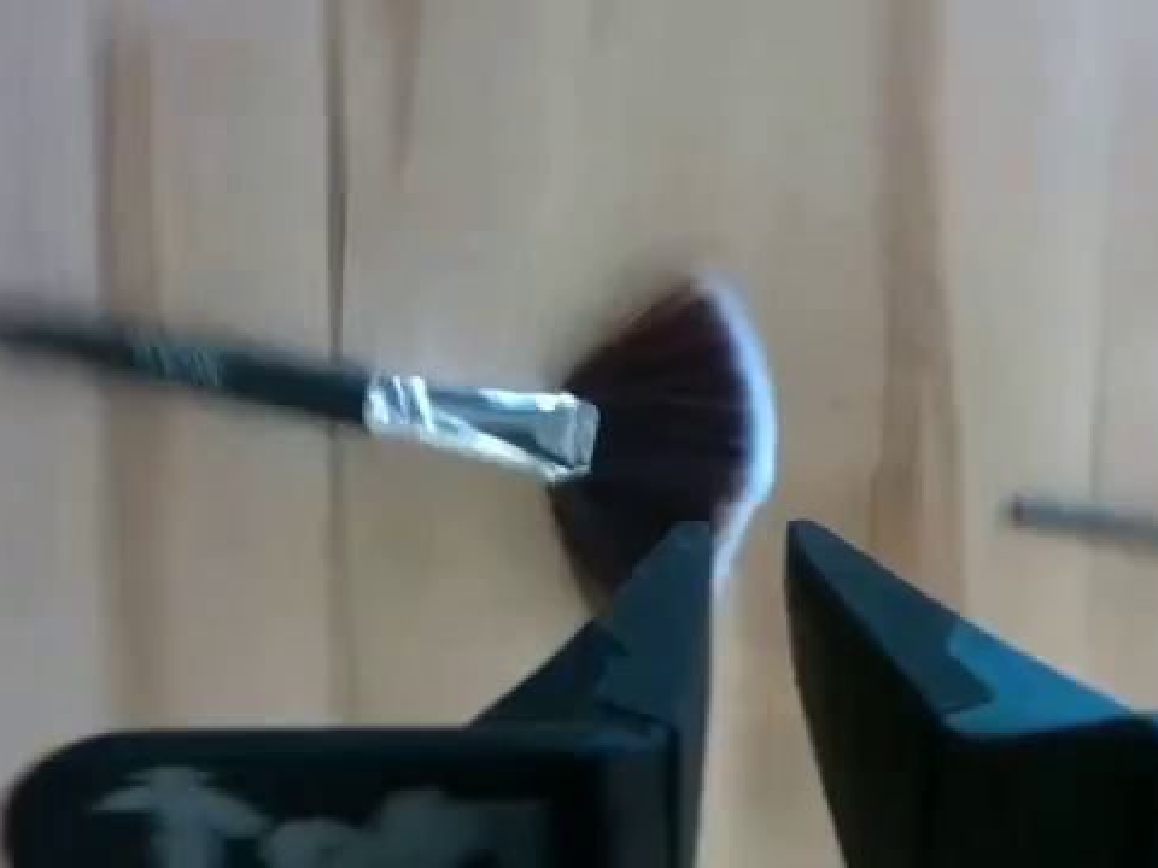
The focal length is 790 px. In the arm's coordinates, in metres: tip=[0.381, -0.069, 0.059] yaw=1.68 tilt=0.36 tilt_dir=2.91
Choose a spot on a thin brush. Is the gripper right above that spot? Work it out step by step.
Thin brush: pixel (671, 377)
Where the gripper would land: (693, 505)
Error right in the picture ≈ -0.005 m
Error up in the picture ≈ 0.029 m
Picture right, in the arm's axes = (cos(yaw), sin(yaw)) = (cos(1.68), sin(1.68)) = (-0.109, 0.994)
Picture up, in the arm's axes = (-sin(yaw), cos(yaw)) = (-0.994, -0.109)
Move = error right × picture right + error up × picture up = -0.005 × (-0.109, 0.994) + 0.029 × (-0.994, -0.109) = (-0.028, -0.008) m
Target = tip + move = (0.381, -0.069) + (-0.028, -0.008) = (0.353, -0.077) m
Length of the move = √((-0.028)² + (-0.008)²) = 0.029 m
Lined up (within 0.02 m)? 0.029 ≥ 0.02, so no
